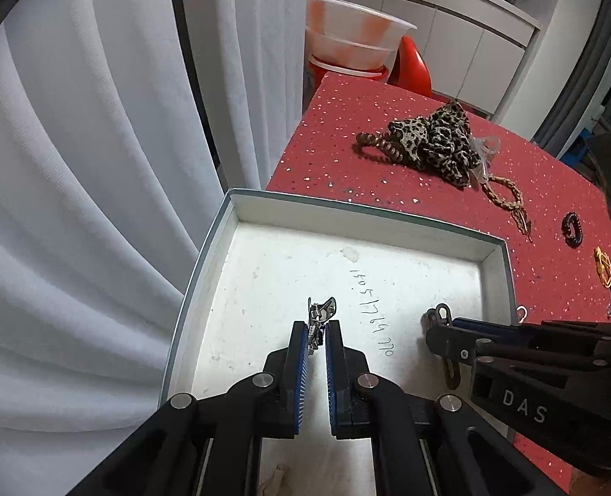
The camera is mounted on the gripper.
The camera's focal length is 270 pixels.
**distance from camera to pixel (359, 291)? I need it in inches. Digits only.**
6.9

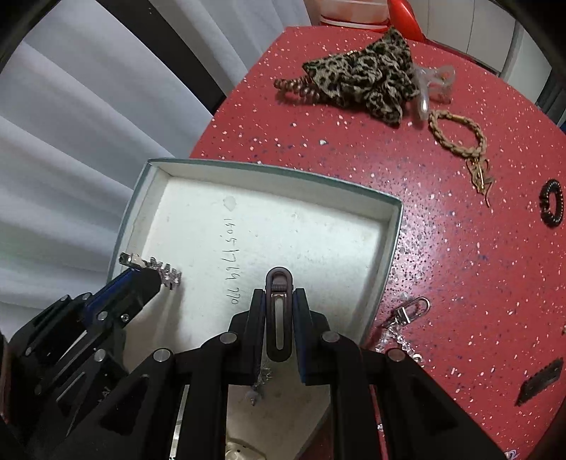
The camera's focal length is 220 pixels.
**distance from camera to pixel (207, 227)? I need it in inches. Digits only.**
6.6

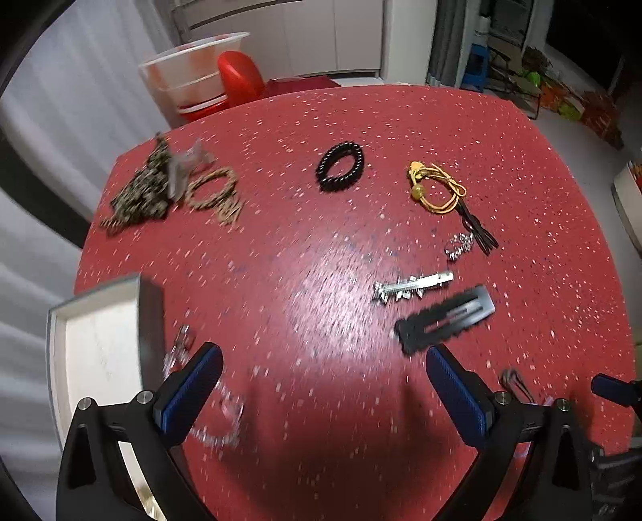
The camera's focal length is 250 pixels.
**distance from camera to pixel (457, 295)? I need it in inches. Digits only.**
6.6

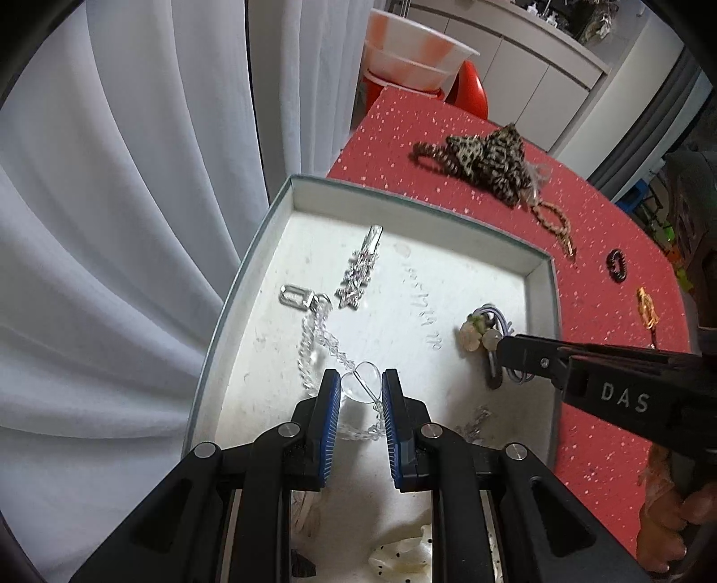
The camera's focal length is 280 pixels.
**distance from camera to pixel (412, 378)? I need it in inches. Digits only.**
6.5

